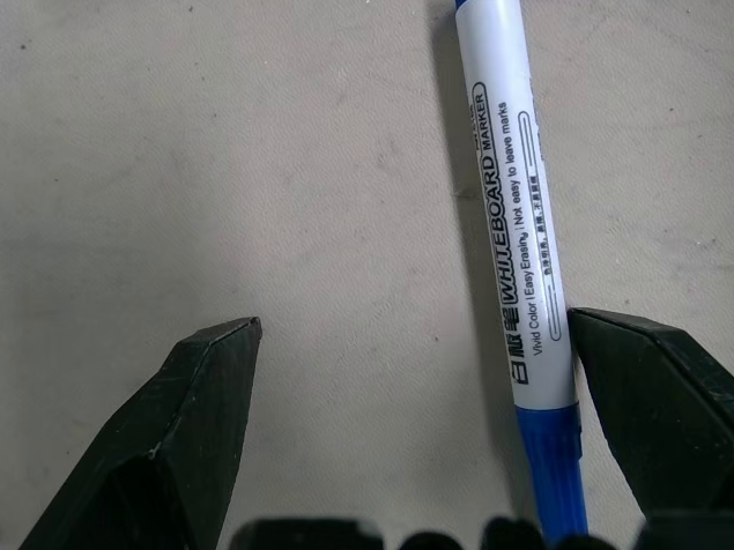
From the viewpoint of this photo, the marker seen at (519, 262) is 10 centimeters away.
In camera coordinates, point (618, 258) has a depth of 11 centimeters.
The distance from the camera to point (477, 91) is 10 centimeters.
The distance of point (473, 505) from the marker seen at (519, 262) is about 6 centimeters.
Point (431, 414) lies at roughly 11 centimeters from the camera.
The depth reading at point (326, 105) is 11 centimeters.
